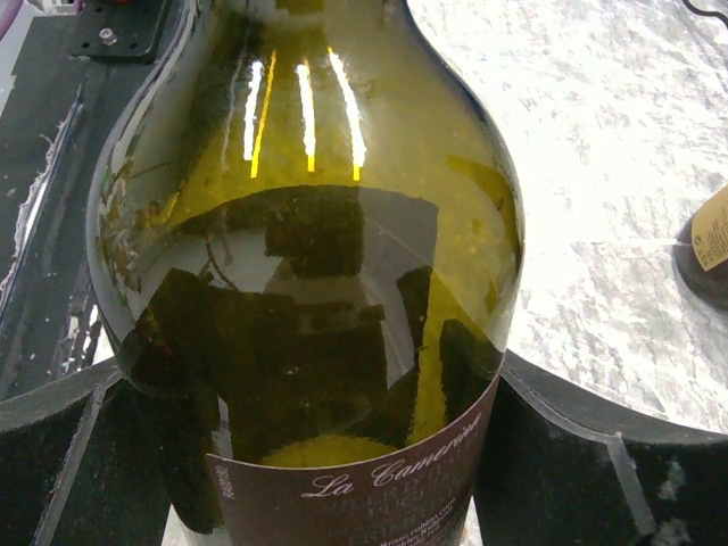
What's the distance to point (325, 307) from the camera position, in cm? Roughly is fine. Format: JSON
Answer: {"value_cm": 6}
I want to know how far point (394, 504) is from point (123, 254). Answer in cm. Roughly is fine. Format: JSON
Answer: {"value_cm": 5}
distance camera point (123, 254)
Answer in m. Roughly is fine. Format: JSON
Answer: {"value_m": 0.07}
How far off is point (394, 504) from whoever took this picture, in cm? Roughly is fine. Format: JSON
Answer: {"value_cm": 8}
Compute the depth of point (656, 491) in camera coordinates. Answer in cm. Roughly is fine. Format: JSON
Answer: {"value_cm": 5}
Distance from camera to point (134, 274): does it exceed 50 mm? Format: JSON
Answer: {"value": true}
